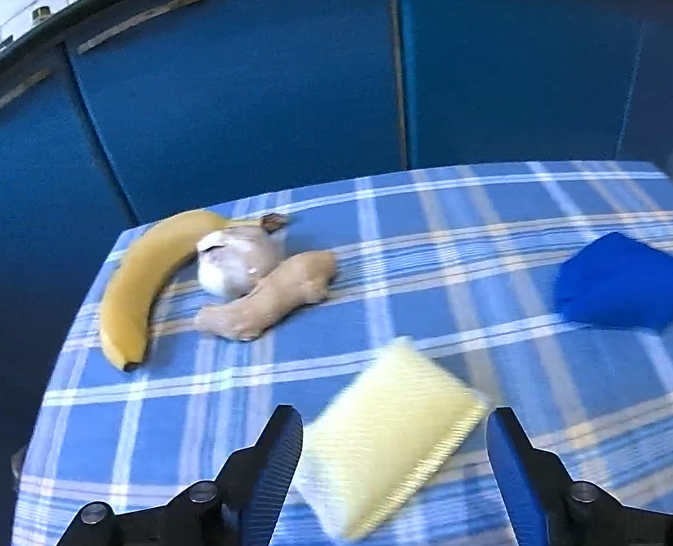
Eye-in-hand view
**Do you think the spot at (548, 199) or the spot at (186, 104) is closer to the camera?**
the spot at (548, 199)

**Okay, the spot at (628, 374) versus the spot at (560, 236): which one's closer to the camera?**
the spot at (628, 374)

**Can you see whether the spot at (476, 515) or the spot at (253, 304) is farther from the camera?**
the spot at (253, 304)

